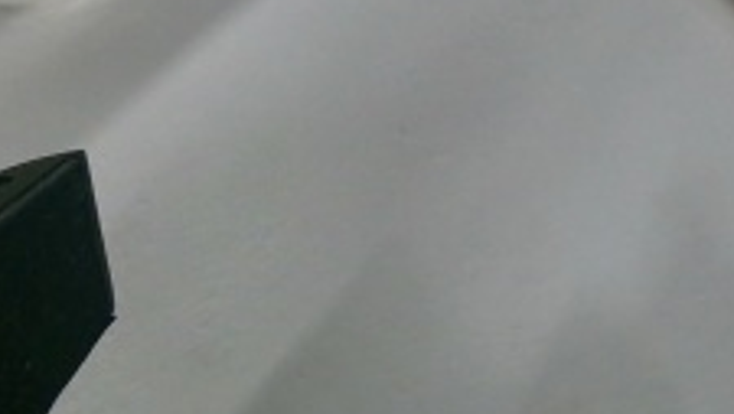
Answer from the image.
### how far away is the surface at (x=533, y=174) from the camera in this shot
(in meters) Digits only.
0.138

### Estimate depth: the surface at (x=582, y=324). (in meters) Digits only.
0.123

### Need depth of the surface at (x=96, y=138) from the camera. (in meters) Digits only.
0.165

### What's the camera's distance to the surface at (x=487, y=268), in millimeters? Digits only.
131

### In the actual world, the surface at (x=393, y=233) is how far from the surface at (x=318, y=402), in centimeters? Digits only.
3.5

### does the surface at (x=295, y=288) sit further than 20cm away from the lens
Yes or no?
no

